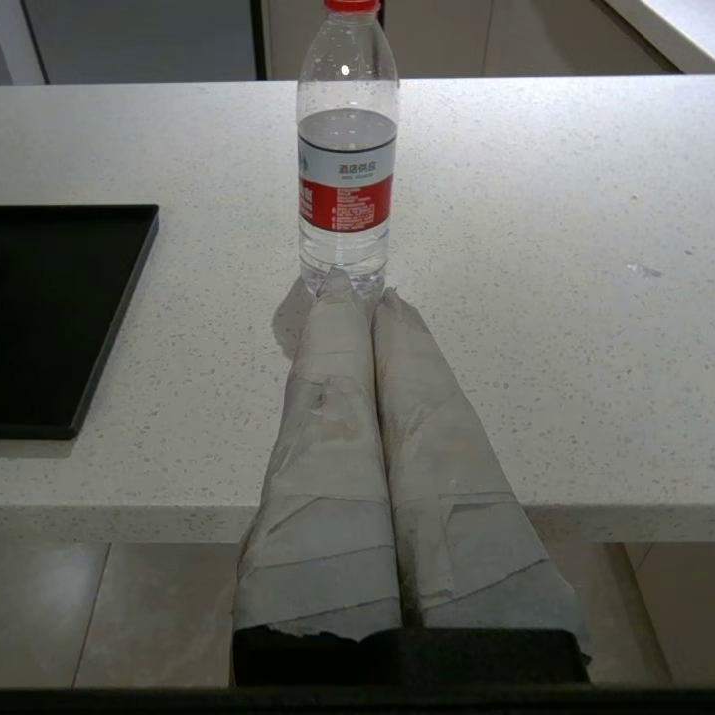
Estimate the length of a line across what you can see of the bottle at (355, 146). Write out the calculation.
Actual span ~ 6.0 cm
Edges: (299, 146), (395, 146)
Span in pixels = 395 - 299 = 96 px
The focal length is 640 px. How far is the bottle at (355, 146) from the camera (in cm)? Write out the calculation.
Distance from the camera = focal length * actual span / span in pixels = 640 * 6.0 / 96 = 40.0 cm
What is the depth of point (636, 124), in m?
0.663
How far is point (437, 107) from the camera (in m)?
0.702
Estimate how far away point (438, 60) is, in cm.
182.6
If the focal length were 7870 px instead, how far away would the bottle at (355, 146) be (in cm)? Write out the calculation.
Distance from the camera = focal length * actual span / span in pixels = 7870 * 6.0 / 96 = 491.9 cm
